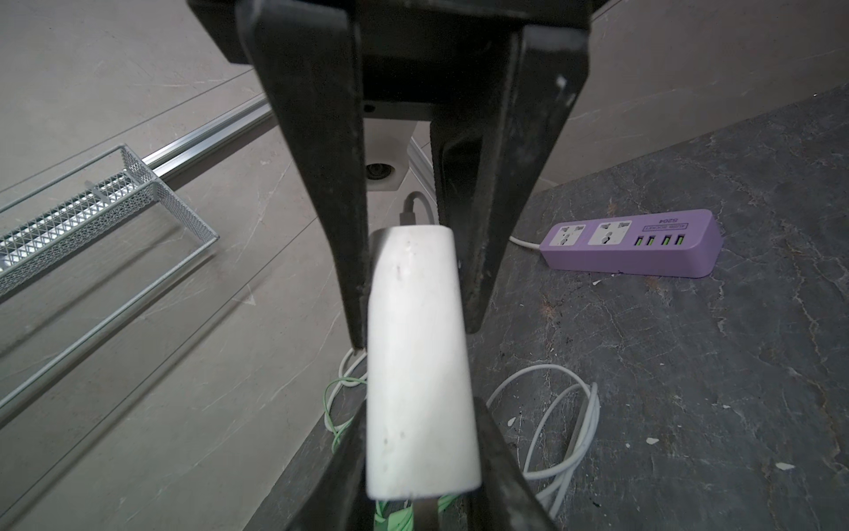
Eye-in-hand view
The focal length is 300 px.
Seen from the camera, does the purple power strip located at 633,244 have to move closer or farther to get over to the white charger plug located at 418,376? closer
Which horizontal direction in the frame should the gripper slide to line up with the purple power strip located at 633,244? right
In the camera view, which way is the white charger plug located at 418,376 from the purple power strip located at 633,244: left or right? left
